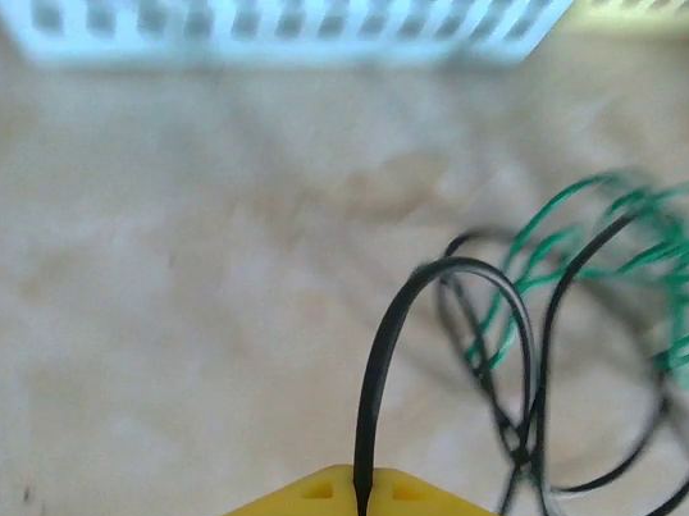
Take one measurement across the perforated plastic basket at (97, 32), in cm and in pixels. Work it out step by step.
True span ≈ 18.7 cm
Edges: (10, 33), (544, 33)
Span in the image = 544 - 10 = 534 px
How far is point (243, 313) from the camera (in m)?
0.17
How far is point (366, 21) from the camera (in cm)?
17.3
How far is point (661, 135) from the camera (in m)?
0.23
